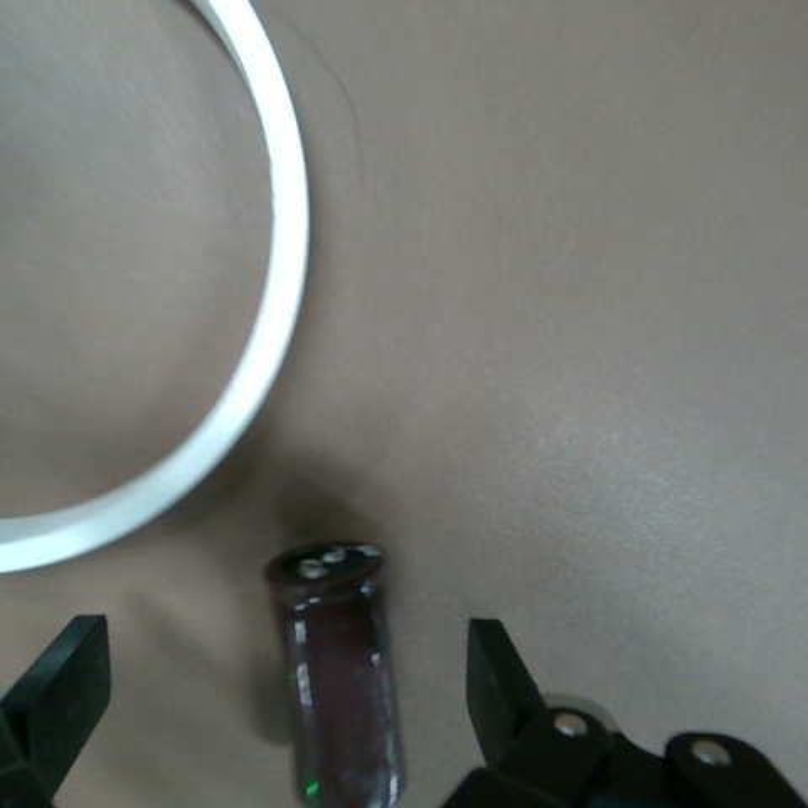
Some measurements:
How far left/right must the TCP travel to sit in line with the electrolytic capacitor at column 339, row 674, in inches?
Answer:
right by 0.5 in
